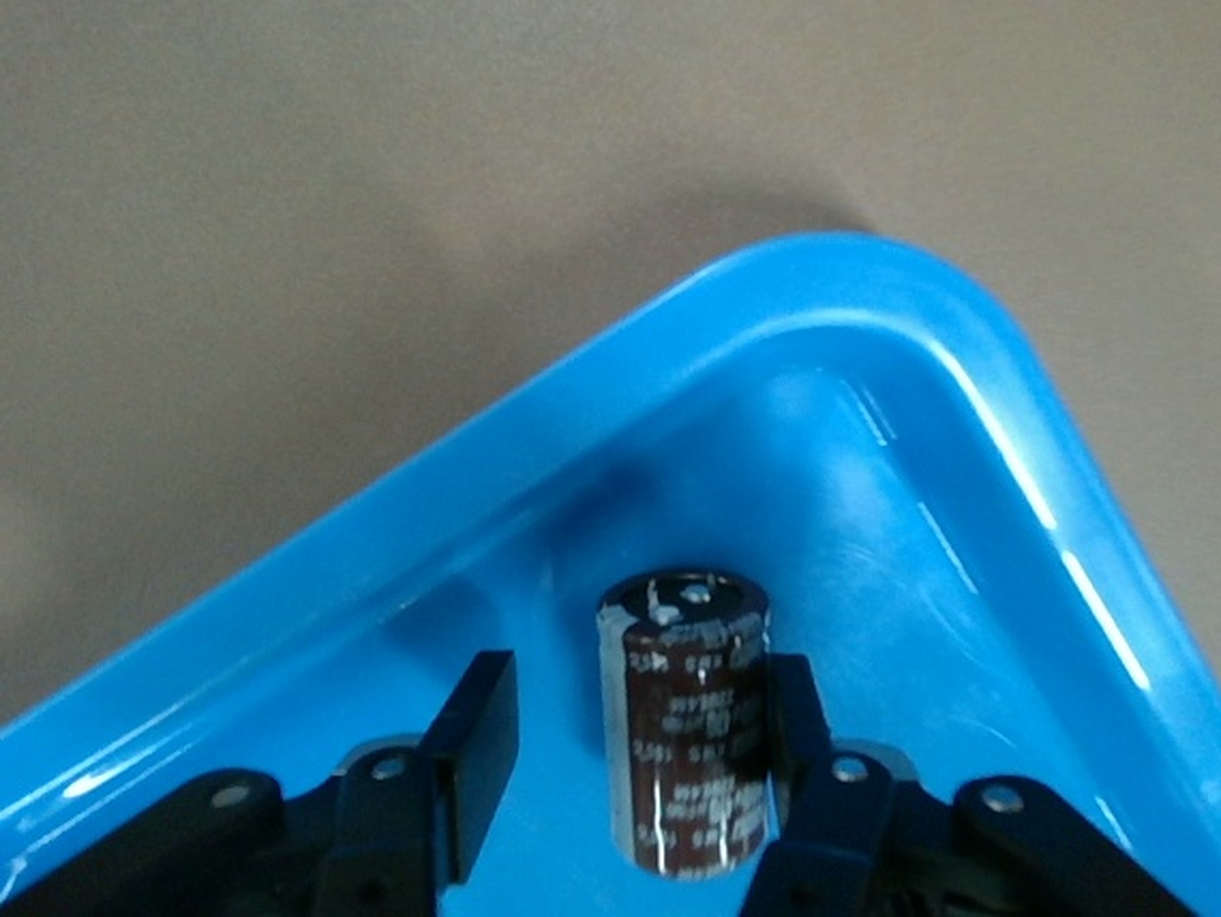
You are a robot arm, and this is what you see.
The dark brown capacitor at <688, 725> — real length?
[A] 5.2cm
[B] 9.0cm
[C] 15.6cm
[A]
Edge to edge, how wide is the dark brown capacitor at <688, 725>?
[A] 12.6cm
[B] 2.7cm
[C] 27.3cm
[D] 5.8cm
[B]
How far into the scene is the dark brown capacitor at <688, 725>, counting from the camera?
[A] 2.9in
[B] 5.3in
[B]
